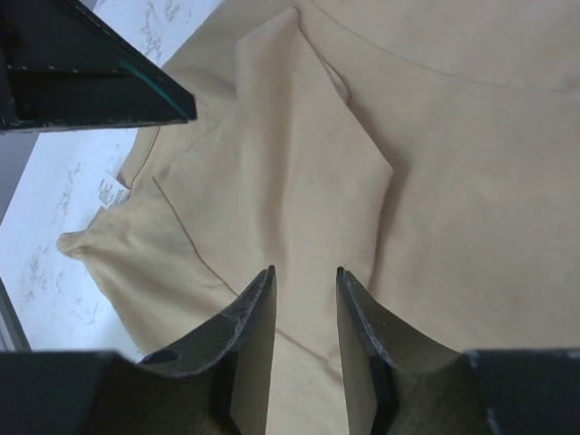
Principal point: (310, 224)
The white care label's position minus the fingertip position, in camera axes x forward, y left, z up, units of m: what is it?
(0.190, 0.166, 0.048)

